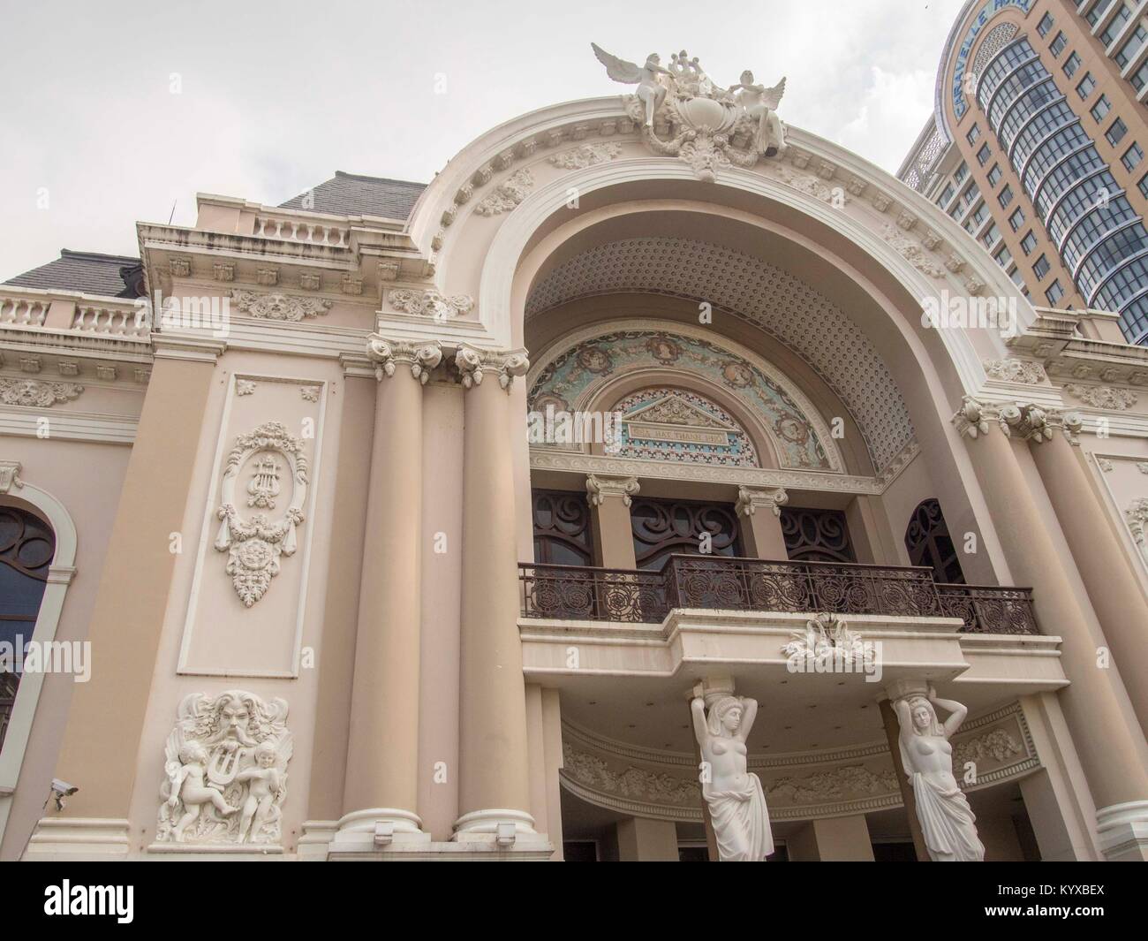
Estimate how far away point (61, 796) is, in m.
8.148
